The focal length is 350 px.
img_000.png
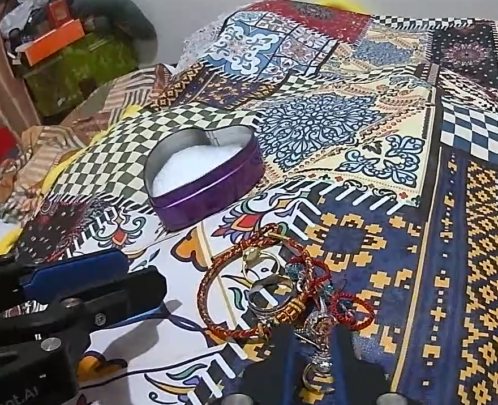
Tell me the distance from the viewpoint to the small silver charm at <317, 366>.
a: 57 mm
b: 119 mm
b: 119 mm
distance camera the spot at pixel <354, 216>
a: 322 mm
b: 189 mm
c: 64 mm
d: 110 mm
b: 189 mm
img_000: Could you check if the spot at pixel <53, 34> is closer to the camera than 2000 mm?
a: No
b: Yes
b: Yes
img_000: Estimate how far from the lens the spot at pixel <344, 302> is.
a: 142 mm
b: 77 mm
a: 142 mm
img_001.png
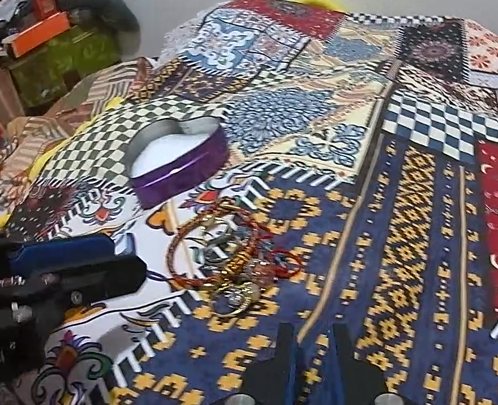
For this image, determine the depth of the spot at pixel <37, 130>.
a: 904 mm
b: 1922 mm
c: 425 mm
a: 904 mm
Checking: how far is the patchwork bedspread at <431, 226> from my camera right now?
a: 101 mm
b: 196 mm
b: 196 mm
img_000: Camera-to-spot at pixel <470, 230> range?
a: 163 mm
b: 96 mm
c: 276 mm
a: 163 mm
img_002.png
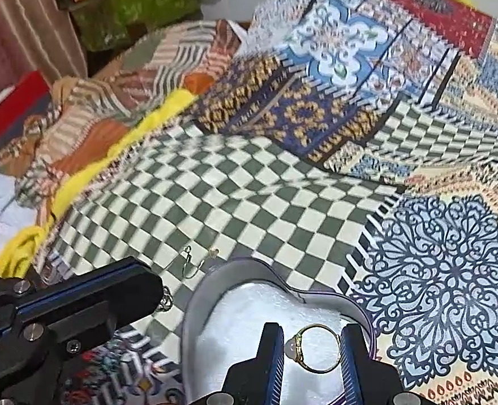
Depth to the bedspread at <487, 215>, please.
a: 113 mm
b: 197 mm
b: 197 mm
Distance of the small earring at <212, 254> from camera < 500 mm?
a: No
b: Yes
b: Yes
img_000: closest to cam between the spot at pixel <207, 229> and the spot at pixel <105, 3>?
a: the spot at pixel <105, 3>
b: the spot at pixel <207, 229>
b: the spot at pixel <207, 229>
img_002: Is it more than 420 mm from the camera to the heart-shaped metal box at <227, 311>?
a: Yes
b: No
b: No
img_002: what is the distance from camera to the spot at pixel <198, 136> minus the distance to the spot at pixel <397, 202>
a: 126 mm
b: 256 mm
a: 126 mm
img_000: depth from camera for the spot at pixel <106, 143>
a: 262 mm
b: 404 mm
b: 404 mm
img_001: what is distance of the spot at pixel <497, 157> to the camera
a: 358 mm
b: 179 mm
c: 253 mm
c: 253 mm
